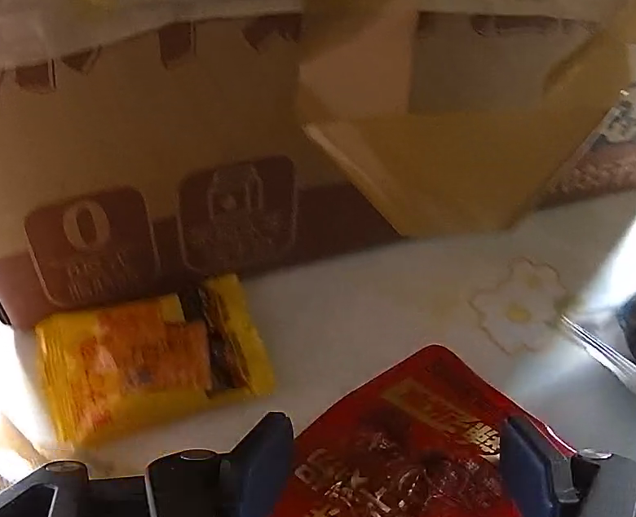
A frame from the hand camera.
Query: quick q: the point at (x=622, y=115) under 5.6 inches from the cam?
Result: Nope.
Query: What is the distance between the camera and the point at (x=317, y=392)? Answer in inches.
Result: It's 6.7 inches away.
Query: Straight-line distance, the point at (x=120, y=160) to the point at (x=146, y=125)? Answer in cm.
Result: About 1.1 centimetres.
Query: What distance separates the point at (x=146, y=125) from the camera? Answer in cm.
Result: Its depth is about 14.0 centimetres.
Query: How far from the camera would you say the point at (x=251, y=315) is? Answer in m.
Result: Maybe 0.188 metres.
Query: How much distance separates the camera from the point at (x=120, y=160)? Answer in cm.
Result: Roughly 14.4 centimetres.
